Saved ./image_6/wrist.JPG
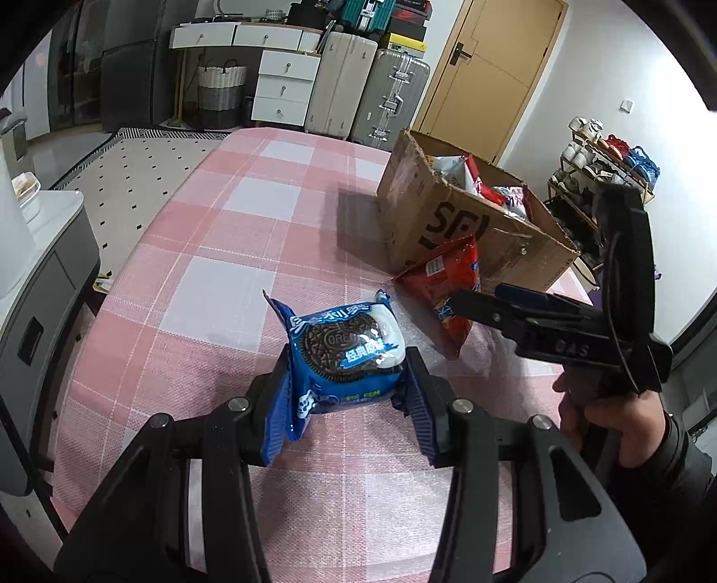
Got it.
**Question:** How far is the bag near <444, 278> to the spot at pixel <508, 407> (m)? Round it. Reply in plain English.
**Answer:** About 0.14 metres, straight-line.

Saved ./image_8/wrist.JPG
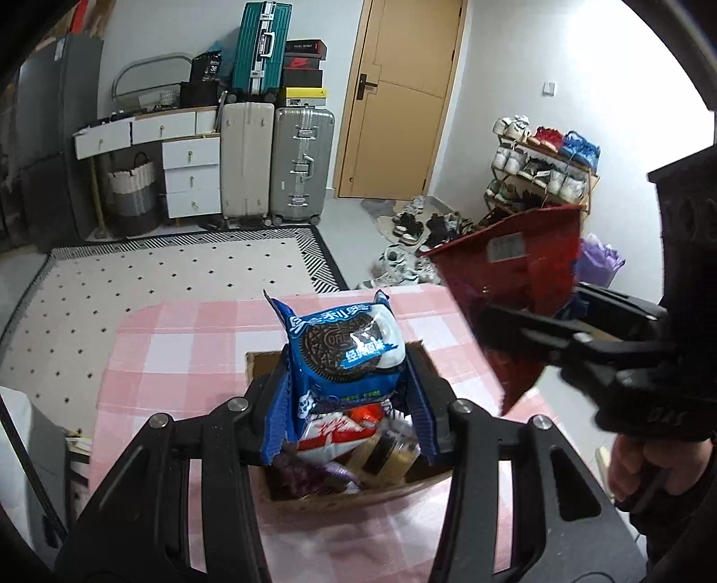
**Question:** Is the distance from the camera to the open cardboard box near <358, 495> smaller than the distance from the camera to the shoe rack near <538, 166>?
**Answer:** yes

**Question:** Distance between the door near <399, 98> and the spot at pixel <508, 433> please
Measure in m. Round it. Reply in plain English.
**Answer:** Just about 2.58 metres.

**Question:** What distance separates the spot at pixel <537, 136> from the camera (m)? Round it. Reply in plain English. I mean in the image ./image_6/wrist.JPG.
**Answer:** Roughly 1.93 metres from the viewpoint.

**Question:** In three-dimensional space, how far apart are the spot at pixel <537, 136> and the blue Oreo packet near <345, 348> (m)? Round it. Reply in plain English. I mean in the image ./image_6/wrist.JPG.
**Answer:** Roughly 2.91 metres.

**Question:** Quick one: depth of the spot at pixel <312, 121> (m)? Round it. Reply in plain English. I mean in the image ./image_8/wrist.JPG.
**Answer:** 1.50 metres, roughly.

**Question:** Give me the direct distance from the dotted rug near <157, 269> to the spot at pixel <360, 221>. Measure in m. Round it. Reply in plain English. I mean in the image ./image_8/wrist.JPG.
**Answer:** I get 1.48 metres.

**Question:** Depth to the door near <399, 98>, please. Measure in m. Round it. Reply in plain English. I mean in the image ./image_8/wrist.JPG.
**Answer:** It's 2.03 metres away.

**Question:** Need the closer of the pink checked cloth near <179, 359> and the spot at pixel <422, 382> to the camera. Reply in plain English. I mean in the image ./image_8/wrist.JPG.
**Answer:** The spot at pixel <422, 382> is the nearer one.

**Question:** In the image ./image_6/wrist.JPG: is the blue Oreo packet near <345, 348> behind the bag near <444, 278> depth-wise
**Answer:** no

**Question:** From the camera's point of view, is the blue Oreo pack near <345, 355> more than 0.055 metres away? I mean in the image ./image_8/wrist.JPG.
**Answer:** yes

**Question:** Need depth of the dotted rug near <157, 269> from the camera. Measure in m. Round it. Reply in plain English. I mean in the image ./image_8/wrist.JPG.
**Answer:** Close to 1.28 metres.

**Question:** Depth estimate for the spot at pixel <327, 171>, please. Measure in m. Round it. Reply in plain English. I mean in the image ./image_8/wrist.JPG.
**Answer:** Maybe 1.74 metres.

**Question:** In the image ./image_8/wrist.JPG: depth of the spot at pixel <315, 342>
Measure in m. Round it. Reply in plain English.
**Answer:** Roughly 0.11 metres.

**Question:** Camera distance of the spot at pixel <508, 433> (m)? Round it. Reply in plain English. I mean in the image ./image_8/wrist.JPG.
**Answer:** It's 0.07 metres away.

